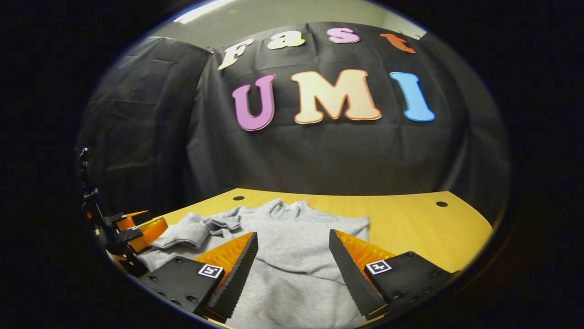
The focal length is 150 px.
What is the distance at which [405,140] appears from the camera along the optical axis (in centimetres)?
49.2

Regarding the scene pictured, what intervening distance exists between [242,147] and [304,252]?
69.5cm

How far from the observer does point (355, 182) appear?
60.1cm

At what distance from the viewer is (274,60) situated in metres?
0.603

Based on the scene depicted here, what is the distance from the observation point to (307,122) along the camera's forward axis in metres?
0.616

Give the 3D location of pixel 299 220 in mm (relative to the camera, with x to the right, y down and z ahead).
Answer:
(20, 166, 389)

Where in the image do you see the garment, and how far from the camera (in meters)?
(292,256), 0.225 meters

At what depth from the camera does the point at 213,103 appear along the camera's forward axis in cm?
79.7

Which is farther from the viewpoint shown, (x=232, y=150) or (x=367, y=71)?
(x=232, y=150)

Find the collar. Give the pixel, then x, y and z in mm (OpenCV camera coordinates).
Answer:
(287, 206), at (-19, 154, 508)

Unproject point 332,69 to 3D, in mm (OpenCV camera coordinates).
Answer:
(190, -538, 529)

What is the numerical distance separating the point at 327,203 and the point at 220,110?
86.5cm

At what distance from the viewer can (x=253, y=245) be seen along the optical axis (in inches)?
4.91

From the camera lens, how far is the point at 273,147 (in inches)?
27.77

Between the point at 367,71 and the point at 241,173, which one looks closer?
the point at 367,71

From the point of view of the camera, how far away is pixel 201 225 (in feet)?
0.946

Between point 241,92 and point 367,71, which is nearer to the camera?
point 367,71

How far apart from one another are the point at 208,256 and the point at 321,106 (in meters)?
0.661

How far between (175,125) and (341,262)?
118.7 centimetres
